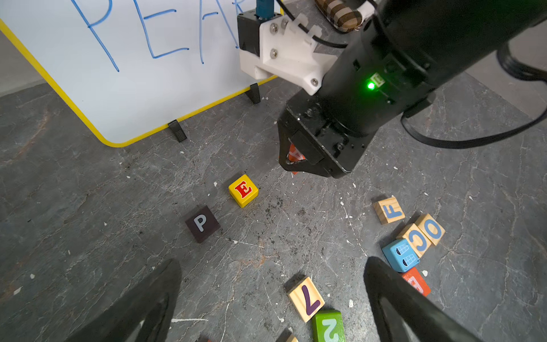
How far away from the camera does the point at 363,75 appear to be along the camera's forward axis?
11.3 centimetres

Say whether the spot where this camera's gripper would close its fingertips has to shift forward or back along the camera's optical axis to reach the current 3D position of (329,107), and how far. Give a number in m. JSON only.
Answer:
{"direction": "forward", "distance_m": 0.044}

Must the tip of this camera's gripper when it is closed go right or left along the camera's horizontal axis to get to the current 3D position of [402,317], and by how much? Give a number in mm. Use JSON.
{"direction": "right", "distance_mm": 48}

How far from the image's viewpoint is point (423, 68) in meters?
0.10

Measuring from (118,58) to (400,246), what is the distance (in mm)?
393

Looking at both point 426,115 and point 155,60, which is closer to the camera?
point 155,60

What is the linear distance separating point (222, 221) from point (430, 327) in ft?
0.72

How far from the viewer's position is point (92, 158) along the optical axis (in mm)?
259

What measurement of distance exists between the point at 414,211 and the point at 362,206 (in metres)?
0.08

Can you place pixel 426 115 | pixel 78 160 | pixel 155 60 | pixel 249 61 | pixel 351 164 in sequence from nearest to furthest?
pixel 351 164, pixel 249 61, pixel 155 60, pixel 78 160, pixel 426 115

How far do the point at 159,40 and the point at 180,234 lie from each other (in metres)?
0.22

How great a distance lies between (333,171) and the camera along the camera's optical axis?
0.448 ft

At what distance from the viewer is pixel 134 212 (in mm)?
238

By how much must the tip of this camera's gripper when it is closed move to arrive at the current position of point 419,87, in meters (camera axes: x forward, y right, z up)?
(0.008, 0.079, 0.089)

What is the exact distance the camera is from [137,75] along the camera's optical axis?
228mm

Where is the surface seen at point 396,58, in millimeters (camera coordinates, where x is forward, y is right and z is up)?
(98, 64, 50)

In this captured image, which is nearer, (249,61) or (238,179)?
(249,61)

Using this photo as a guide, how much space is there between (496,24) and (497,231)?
361mm

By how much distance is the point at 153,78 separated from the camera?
239mm

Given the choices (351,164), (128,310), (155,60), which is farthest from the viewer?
(155,60)

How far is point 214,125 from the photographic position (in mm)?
308

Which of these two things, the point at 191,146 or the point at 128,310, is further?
the point at 191,146

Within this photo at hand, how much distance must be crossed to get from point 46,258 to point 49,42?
0.683ft

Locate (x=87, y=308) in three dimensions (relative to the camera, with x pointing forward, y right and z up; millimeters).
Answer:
(194, -189, -138)

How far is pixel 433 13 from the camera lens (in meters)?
0.08

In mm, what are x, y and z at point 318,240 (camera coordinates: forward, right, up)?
(251, 59, -95)

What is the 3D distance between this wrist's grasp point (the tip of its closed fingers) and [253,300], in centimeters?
15.4
